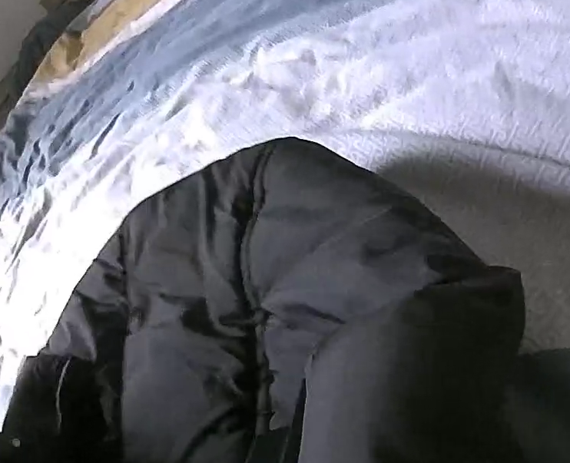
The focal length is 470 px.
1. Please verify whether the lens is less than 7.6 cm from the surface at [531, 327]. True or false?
False
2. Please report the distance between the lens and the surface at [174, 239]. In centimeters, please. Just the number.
21.9
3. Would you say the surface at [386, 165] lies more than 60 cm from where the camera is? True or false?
False
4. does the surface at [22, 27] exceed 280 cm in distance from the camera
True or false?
False
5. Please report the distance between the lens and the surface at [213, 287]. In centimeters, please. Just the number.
19.5
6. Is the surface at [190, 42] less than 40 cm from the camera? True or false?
False
